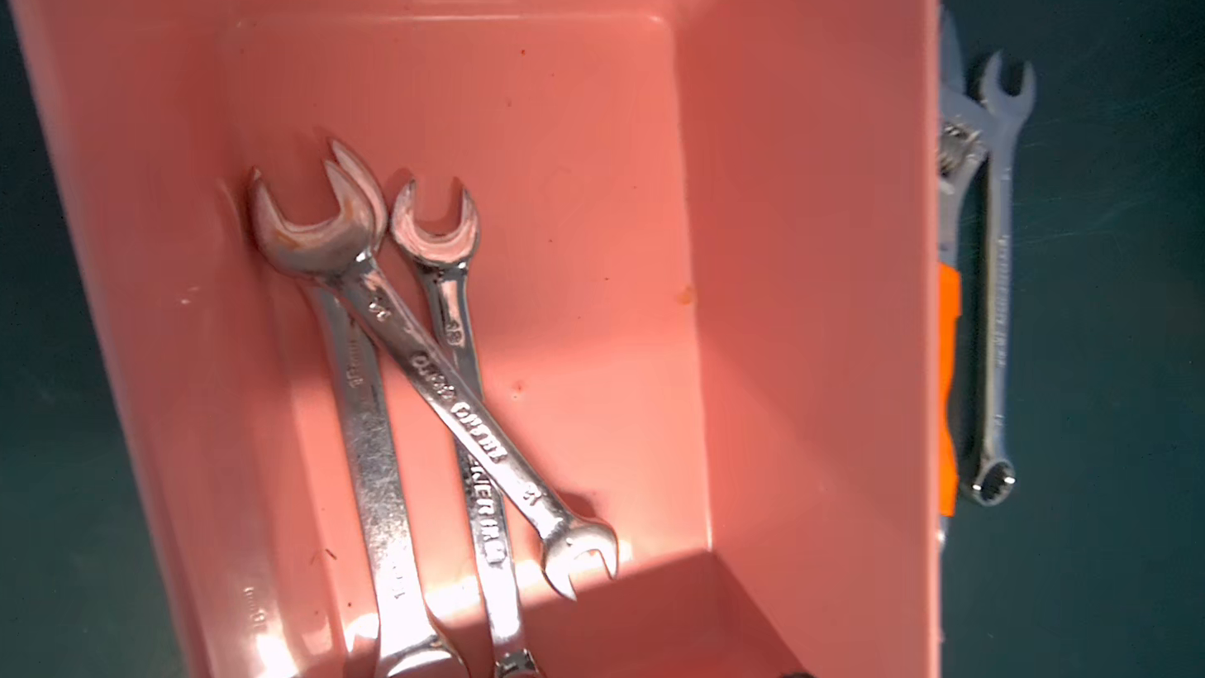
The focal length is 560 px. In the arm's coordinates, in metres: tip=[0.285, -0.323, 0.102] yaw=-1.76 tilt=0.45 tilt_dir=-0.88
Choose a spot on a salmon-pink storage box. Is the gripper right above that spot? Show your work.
Salmon-pink storage box: at (626, 30)
Spot straight below the gripper: (471, 475)
Error right in the picture ~ 0.053 m
Error up in the picture ~ 0.132 m
Picture right, in the arm's axes = (cos(yaw), sin(yaw)) = (cos(-1.76), sin(-1.76)) = (-0.188, -0.982)
Picture up, in the arm's axes = (-sin(yaw), cos(yaw)) = (0.982, -0.188)
Move = error right * picture right + error up * picture up = 0.053 * (-0.188, -0.982) + 0.132 * (0.982, -0.188) = (0.120, -0.077) m
Target = tip + move = (0.285, -0.323) + (0.120, -0.077) = (0.405, -0.400) m
Length of the move = sqrt(0.120**2 + (-0.077)**2) = 0.143 m
Lined up (within 0.02 m)? 0.143 >= 0.02, so no
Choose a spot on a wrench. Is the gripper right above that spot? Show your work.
Wrench: at (439, 254)
Spot straight below the gripper: (471, 475)
Error right in the picture ~ -0.008 m
Error up in the picture ~ 0.066 m
Picture right, in the arm's axes = (cos(yaw), sin(yaw)) = (cos(-1.76), sin(-1.76)) = (-0.188, -0.982)
Picture up, in the arm's axes = (-sin(yaw), cos(yaw)) = (0.982, -0.188)
Move = error right * picture right + error up * picture up = -0.008 * (-0.188, -0.982) + 0.066 * (0.982, -0.188) = (0.066, -0.005) m
Target = tip + move = (0.285, -0.323) + (0.066, -0.005) = (0.351, -0.328) m
Length of the move = sqrt(0.066**2 + (-0.005)**2) = 0.066 m
Lined up (within 0.02 m)? 0.066 >= 0.02, so no
